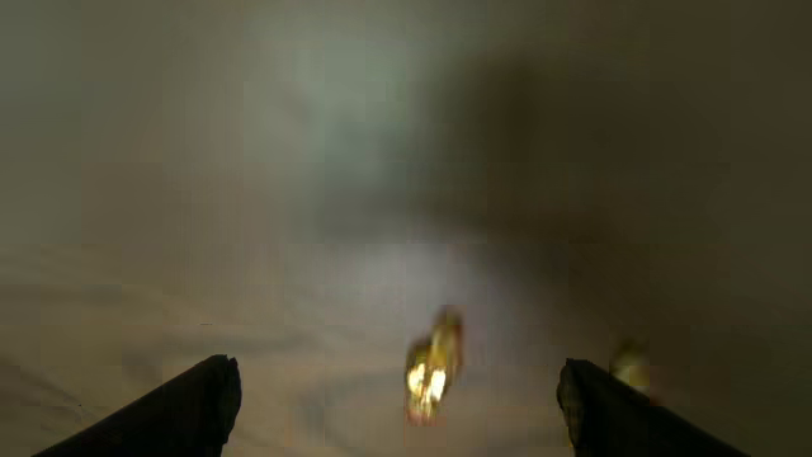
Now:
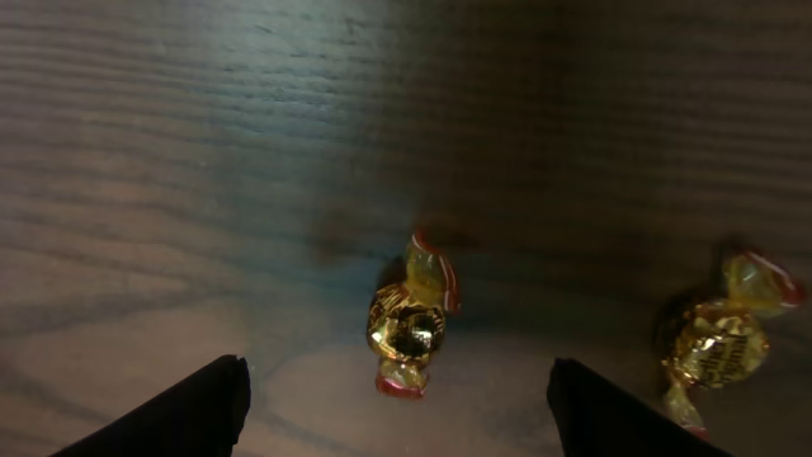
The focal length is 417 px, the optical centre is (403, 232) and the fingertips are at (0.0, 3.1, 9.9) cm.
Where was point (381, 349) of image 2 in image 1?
[409, 386]
